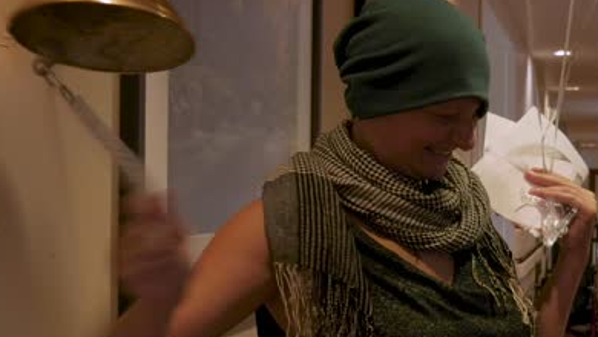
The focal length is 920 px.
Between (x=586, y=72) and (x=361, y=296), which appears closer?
(x=361, y=296)

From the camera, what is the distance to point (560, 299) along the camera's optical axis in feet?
4.62

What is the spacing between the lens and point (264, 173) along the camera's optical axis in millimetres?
1790

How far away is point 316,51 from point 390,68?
3.20 ft

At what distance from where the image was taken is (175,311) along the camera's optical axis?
93cm

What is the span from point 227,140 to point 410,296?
0.61 meters

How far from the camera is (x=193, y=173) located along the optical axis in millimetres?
1489

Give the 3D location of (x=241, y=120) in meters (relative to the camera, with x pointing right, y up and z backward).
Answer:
(-0.10, 0.09, -1.66)

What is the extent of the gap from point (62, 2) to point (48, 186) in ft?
1.24

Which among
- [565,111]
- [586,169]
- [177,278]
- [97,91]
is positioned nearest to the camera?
[177,278]

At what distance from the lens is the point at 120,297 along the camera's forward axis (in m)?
1.25

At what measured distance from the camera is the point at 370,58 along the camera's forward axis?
1.12m

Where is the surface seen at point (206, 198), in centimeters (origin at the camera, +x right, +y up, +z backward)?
(-15, -5, -154)

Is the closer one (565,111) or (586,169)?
(586,169)

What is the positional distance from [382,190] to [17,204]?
430mm

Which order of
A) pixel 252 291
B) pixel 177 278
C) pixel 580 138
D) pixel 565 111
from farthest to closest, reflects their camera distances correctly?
pixel 580 138 > pixel 565 111 > pixel 252 291 > pixel 177 278

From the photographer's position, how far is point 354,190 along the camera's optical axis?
112 cm

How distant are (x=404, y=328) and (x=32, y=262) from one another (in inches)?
17.1

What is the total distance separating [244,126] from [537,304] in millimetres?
601

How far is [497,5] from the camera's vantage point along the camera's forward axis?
6.02m

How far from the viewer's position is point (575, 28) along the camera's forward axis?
6.96 meters

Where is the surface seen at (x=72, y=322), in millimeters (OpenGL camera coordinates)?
(-280, -191, -1133)

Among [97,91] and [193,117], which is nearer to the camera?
[97,91]
